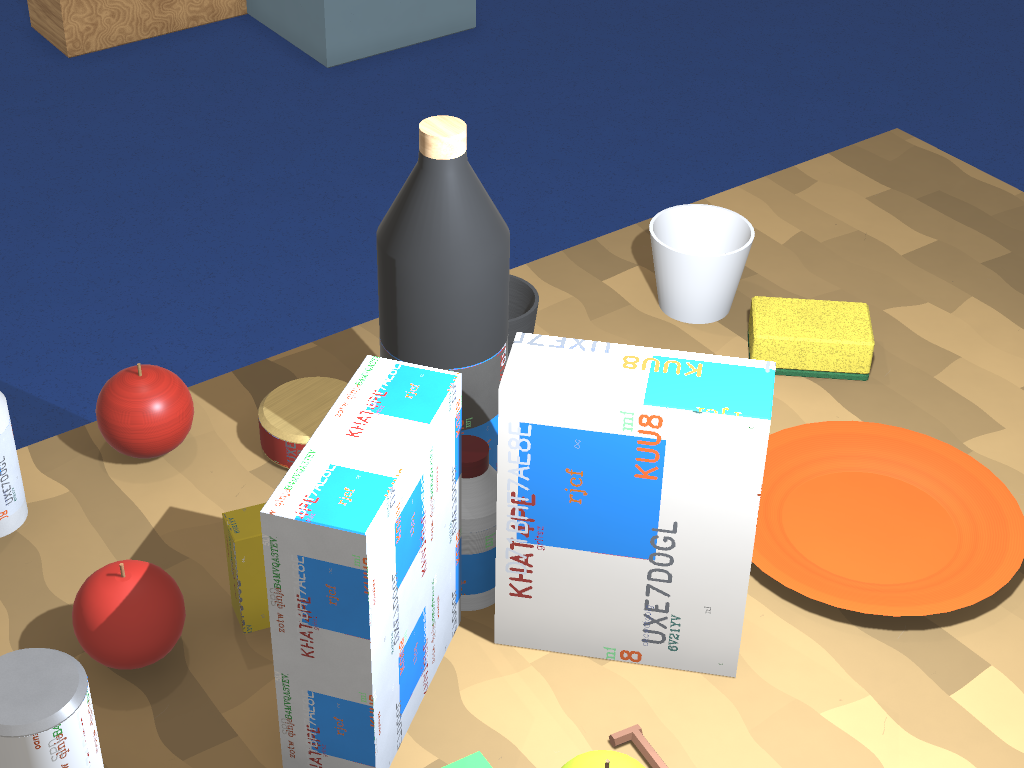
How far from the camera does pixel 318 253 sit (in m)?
2.713

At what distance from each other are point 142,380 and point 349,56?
2184 millimetres

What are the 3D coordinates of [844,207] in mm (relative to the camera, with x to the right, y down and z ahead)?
(323, -171, 1600)

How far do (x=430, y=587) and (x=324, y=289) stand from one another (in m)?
1.640

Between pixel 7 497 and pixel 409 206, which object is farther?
pixel 7 497

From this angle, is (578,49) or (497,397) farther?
(578,49)

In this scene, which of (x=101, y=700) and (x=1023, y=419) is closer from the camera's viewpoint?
(x=101, y=700)

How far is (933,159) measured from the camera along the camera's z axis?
1686 mm

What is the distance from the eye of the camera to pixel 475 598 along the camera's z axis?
3.685ft

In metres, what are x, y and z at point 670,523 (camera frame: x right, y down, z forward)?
(0.098, 0.086, 1.017)

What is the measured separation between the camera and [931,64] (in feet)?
11.049

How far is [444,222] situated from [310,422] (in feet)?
0.857

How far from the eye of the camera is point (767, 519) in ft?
3.941

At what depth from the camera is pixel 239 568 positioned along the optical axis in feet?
3.517

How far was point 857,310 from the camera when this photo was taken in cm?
137.9

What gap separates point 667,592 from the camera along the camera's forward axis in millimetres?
1050

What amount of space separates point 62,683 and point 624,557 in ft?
1.148
